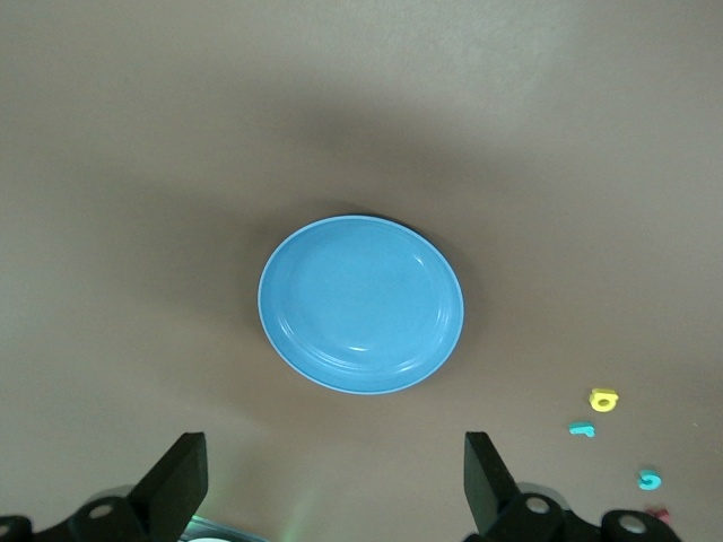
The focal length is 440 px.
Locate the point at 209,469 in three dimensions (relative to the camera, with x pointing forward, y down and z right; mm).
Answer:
(579, 258, -207)

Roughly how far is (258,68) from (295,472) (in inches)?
18.68

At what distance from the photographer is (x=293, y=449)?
0.55 meters

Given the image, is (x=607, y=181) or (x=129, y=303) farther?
(x=129, y=303)

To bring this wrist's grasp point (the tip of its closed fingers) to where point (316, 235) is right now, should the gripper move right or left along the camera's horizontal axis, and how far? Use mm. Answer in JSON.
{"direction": "left", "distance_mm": 34}

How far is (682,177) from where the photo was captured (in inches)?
14.35

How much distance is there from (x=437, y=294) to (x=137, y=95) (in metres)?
0.32

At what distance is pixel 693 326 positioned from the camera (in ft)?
1.39

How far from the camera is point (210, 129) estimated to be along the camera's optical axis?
0.38m

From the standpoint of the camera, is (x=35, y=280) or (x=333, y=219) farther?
(x=35, y=280)

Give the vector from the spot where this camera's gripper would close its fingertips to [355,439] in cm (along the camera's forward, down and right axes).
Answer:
(36.7, 13.7, -0.2)

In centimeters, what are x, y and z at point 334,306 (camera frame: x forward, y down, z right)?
(44.5, 3.1, -3.1)

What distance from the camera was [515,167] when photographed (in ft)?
1.23

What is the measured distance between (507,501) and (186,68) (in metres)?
0.39

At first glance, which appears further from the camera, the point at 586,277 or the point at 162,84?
the point at 586,277

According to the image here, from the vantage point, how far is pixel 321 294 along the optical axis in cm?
44.0

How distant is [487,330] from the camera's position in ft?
1.47

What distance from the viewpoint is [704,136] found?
1.145 feet

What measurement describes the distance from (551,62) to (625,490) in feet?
1.64

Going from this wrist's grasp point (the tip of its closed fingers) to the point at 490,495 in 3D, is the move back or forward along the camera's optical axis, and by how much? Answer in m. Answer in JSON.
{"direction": "back", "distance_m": 0.048}

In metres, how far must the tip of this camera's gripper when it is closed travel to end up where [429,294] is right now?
0.28

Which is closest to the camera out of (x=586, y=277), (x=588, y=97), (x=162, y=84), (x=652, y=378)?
(x=588, y=97)

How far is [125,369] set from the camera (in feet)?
1.69

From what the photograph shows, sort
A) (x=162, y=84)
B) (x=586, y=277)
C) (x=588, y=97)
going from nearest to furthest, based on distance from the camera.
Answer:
(x=588, y=97)
(x=162, y=84)
(x=586, y=277)

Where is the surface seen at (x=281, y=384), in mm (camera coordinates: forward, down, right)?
(503, 125, -96)

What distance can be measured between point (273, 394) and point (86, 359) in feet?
0.75

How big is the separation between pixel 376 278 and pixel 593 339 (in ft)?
0.75
